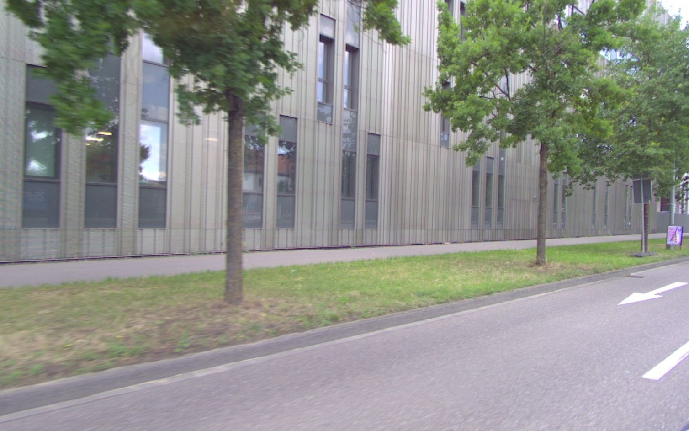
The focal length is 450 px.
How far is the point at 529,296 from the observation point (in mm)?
8998

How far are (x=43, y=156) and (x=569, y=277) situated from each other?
1280 cm

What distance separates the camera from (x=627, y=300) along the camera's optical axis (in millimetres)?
8772

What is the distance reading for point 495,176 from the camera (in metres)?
24.6

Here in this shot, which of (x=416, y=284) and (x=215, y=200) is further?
(x=215, y=200)

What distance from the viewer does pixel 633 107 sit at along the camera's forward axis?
18542 mm

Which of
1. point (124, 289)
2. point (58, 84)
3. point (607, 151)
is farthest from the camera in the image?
point (607, 151)

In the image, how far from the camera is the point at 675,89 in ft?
58.0

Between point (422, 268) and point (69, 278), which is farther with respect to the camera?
point (422, 268)

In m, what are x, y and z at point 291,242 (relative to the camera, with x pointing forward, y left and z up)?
(15.40, 1.82, -0.90)

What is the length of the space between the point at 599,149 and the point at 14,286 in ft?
68.4

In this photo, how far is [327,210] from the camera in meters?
16.5

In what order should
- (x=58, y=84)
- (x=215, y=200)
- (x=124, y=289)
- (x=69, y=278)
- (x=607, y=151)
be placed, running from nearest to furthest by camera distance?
1. (x=58, y=84)
2. (x=124, y=289)
3. (x=69, y=278)
4. (x=215, y=200)
5. (x=607, y=151)

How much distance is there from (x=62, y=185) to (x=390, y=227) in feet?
39.8

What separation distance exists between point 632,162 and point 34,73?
65.3 feet

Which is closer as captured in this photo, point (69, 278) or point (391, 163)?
point (69, 278)

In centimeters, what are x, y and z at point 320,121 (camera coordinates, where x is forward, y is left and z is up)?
(1616, 86, 323)

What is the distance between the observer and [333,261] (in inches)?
481

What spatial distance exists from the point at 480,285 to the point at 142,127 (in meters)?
9.32

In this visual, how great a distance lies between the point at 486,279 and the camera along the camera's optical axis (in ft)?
33.7

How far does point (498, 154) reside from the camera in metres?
24.8

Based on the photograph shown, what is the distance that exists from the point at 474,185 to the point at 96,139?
18.1m

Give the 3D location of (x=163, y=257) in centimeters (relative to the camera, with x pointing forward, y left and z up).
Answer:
(1192, 485, -107)
